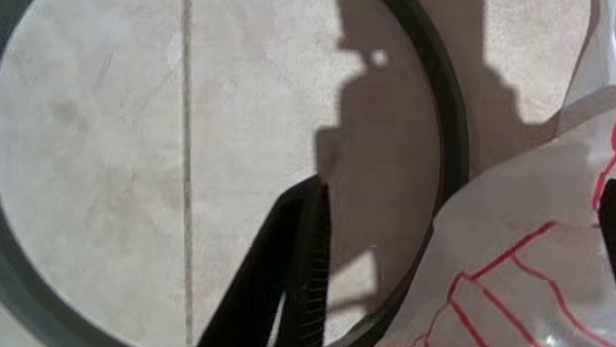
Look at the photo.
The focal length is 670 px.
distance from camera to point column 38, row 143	36 cm.
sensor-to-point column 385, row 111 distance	33 cm.
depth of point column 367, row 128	33 cm.
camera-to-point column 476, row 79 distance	32 cm.
